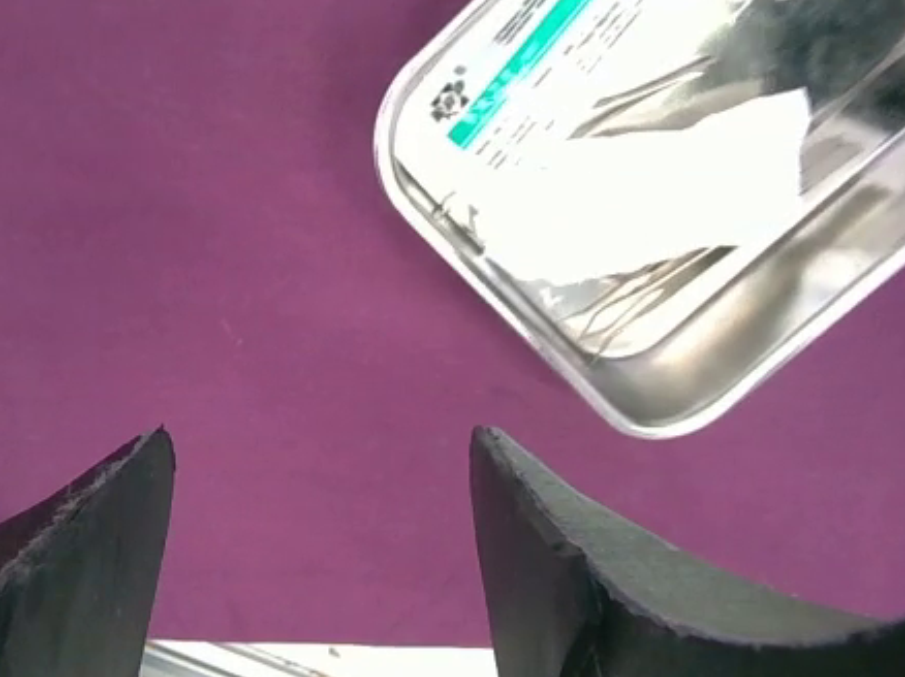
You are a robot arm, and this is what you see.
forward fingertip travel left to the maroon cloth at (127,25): 17.0 cm.
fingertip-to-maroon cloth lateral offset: Left 7.1 cm.
